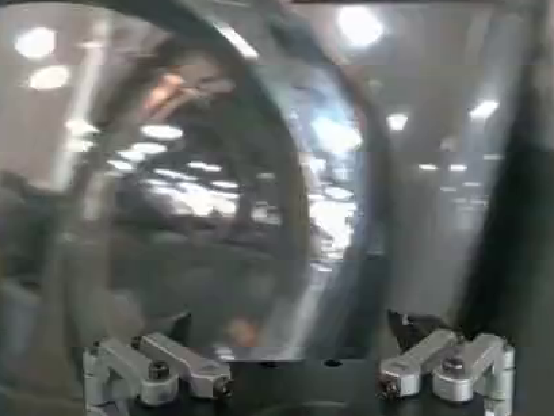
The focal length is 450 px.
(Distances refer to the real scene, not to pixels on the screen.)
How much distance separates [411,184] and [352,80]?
0.415ft

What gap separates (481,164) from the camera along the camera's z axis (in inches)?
16.69

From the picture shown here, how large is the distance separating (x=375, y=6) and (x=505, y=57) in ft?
0.460

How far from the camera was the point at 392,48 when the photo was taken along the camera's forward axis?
17.99 inches

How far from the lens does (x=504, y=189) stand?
1.371ft

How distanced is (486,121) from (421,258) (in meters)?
0.142

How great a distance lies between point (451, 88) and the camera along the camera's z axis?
1.403 ft

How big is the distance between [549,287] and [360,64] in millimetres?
275

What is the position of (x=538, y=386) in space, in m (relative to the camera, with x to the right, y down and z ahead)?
(0.207, 0.142, 0.352)

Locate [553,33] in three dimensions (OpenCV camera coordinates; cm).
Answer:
(24.9, -15.7, 40.6)

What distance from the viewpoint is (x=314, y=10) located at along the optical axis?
0.505 meters

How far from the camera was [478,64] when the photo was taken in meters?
0.426

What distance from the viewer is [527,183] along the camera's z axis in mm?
404

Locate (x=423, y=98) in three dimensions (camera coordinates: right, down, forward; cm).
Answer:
(14.2, -10.6, 43.8)

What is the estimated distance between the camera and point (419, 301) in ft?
1.426

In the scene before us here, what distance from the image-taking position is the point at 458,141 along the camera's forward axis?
42.7 centimetres

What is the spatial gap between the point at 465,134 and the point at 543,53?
0.318 ft

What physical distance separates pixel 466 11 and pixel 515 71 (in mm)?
73
